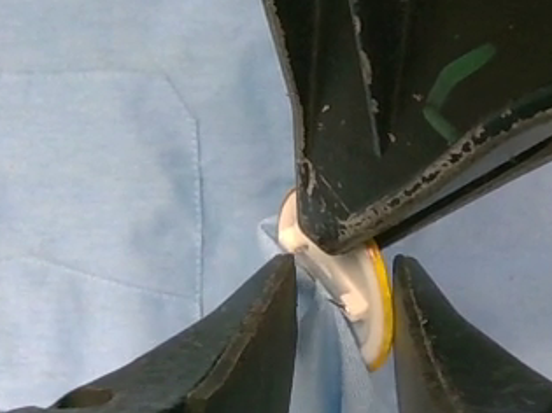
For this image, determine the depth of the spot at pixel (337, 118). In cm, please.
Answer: 11.8
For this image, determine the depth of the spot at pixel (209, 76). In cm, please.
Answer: 25.8
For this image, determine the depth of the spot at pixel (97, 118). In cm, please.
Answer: 25.8
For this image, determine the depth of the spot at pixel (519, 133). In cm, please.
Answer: 7.6
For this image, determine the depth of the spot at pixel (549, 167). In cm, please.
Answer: 21.5
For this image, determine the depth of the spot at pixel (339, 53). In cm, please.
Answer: 11.2
